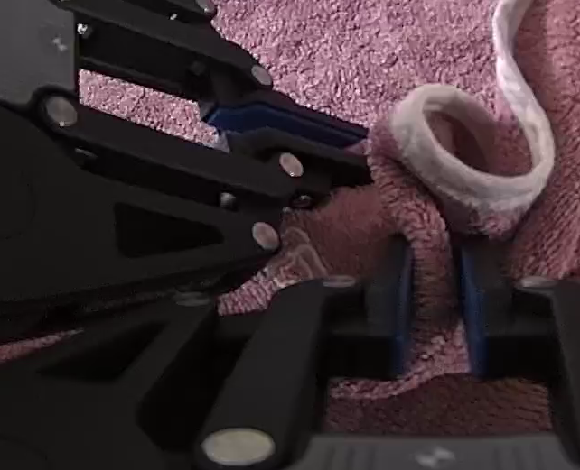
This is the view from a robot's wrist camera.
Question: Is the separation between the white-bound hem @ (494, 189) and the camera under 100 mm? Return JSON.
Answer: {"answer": false}

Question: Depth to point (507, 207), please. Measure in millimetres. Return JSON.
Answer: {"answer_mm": 147}

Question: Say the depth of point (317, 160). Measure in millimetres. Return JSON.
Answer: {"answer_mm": 189}

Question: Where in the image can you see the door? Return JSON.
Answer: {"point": null}

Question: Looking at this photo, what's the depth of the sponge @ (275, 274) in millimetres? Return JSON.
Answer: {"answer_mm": null}

